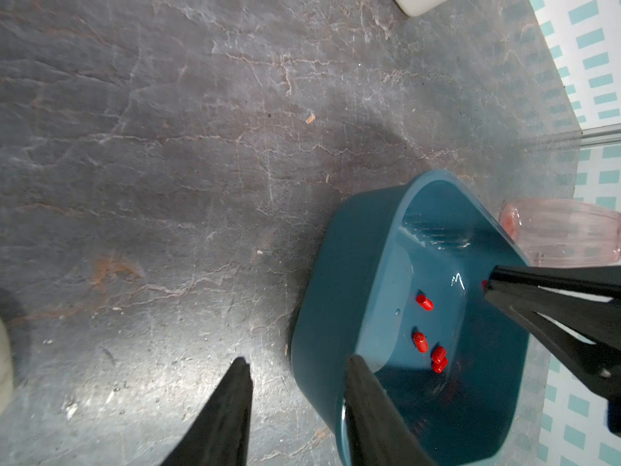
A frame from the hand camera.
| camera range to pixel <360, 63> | 7.7 inches. |
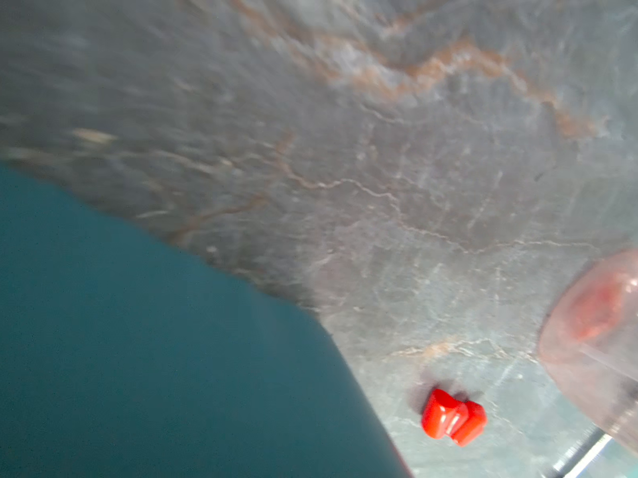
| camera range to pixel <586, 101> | 4.0 inches. |
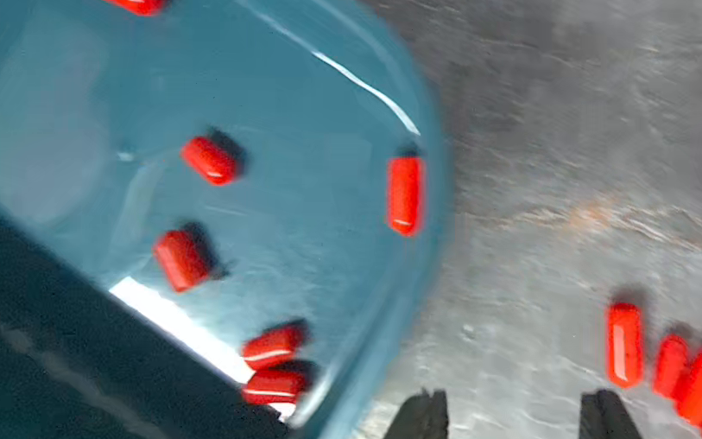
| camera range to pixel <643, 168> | 7.0 inches. |
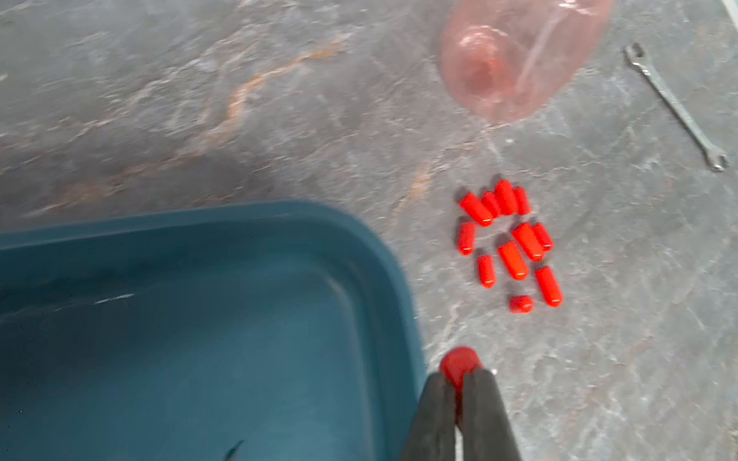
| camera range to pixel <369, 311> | 8.9 inches. |
